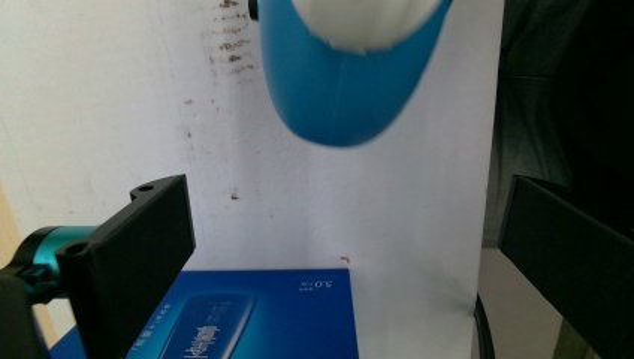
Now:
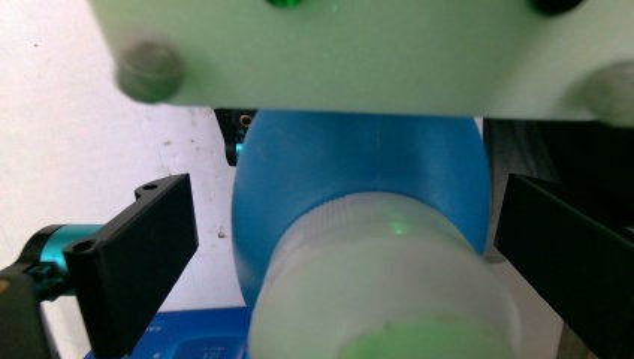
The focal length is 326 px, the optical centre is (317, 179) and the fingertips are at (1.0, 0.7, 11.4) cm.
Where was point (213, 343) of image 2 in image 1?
[221, 298]
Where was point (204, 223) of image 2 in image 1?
[218, 184]
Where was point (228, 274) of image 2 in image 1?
[239, 237]
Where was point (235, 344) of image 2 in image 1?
[243, 301]
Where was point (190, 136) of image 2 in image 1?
[211, 96]
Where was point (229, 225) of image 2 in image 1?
[243, 186]
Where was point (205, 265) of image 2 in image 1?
[216, 226]
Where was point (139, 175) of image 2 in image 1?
[160, 132]
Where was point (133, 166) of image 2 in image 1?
[154, 123]
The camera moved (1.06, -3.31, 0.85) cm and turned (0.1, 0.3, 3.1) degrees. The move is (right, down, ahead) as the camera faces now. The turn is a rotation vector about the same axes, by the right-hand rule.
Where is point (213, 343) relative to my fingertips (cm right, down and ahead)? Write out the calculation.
Same point in image 1: (221, 298)
Lens distortion: small
With the camera's turn undone = (221, 298) rotated by (-0.1, -0.3, -3.1) degrees = (226, 304)
Parallax in y = 304 - 343 = -39 px
Pixels from centre = 304 - 179 = 125 px
Depth = (focal length * move down - pixels from centre * move ahead) / parallax = (326 * (-3.31) - 125 * 0.85) / (-39) = (-1079.06 - 106.25) / (-39) = -1185.31 / (-39) = 30.4 cm
Right of the camera: about -9.8 cm
Down from the camera: about 15.4 cm
Offset = (right, down, depth) - fingertips = (-9.8, 15.4, 30.4) - (1.0, 0.7, 11.4) = (-10.8, 14.7, 19.0) cm
Between the fingers? no
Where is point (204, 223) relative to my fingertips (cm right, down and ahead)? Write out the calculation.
Same point in image 1: (218, 184)
Lens distortion: small
With the camera's turn undone = (218, 184) rotated by (-0.1, -0.3, -3.1) degrees = (217, 190)
Parallax in y = 190 - 223 = -33 px
Pixels from centre = 190 - 179 = 11 px
Depth = (focal length * move down - pixels from centre * move ahead) / parallax = (326 * (-3.31) - 11 * 0.85) / (-33) = (-1079.06 - 9.35) / (-33) = -1088.41 / (-33) = 33.0 cm
Right of the camera = (x - centre x) * depth / focal length = (204 - 317) * 33.0 / 326 = -11.4 cm
Down from the camera = (y - centre y) * depth / focal length = (223 - 179) * 33.0 / 326 = 4.5 cm
Offset = (right, down, depth) - fingertips = (-11.4, 4.5, 33.0) - (1.0, 0.7, 11.4) = (-12.4, 3.8, 21.6) cm
Between the fingers? no
